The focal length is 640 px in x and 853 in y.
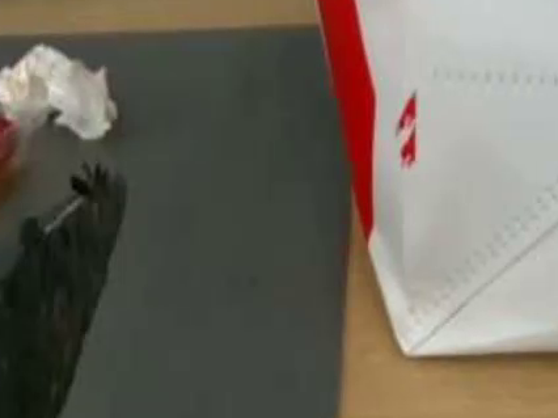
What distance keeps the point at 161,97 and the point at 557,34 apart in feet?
1.139

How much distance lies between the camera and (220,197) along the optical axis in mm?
389

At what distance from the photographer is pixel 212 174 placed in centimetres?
41.2

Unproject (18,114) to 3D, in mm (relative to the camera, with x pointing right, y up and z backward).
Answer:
(-175, 48, -448)

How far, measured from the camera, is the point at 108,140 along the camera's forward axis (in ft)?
1.526

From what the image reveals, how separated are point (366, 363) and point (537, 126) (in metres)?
0.105

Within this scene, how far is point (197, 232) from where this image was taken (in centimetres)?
36.6

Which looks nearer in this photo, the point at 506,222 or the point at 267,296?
the point at 506,222

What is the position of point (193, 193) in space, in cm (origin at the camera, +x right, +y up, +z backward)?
(-5.2, 0.7, -39.8)

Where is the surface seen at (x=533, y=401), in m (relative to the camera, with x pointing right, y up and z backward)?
(0.103, -0.058, -0.250)

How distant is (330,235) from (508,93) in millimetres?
138

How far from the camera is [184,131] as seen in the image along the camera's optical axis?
1.515ft

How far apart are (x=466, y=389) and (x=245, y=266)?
0.414 feet

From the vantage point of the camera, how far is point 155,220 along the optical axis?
1.250 ft

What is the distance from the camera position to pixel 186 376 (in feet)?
0.927

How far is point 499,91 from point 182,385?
0.160m

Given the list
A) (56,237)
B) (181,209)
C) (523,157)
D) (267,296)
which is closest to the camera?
(56,237)

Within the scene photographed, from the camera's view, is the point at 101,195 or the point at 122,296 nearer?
the point at 101,195

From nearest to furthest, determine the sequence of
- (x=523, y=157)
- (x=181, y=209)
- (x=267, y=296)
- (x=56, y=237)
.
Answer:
(x=56, y=237) → (x=523, y=157) → (x=267, y=296) → (x=181, y=209)

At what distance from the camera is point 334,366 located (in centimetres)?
27.6

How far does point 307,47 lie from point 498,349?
34.0cm

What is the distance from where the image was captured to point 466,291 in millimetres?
259

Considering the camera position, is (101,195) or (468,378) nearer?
(101,195)
